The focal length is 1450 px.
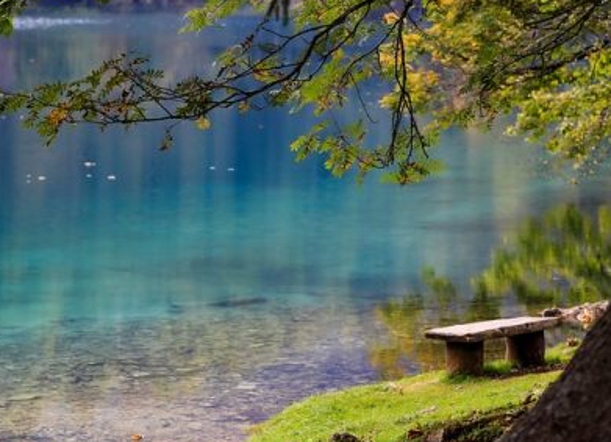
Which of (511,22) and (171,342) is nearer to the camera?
(511,22)

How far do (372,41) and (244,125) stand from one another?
21847mm

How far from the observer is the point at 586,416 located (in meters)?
5.67

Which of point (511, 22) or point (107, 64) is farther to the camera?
point (511, 22)

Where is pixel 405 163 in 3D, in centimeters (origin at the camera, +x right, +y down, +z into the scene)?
(74, -43, 1077)

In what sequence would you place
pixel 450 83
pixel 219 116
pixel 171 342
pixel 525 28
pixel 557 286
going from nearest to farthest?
1. pixel 525 28
2. pixel 450 83
3. pixel 171 342
4. pixel 557 286
5. pixel 219 116

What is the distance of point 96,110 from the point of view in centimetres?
908

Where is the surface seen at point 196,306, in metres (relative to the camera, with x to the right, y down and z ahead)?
(-1.87, 1.47, 24.70)

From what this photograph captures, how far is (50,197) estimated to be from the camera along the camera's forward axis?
3787 centimetres

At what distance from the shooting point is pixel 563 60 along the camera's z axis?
13.7 m

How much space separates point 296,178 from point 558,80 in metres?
27.6

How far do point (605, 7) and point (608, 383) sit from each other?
322 inches

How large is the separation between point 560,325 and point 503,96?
4878mm

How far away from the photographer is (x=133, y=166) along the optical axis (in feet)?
145

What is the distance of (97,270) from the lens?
92.7ft

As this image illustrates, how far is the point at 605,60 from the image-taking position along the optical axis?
16.5 m

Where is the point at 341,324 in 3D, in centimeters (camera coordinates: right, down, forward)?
(57, 165, 2328)

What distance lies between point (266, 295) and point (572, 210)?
11539 mm

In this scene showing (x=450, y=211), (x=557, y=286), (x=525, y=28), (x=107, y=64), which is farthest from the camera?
(x=450, y=211)

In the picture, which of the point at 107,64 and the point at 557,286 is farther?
the point at 557,286

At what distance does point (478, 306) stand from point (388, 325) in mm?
2027

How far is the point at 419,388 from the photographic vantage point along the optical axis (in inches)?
640

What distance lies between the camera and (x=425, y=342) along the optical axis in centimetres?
2180
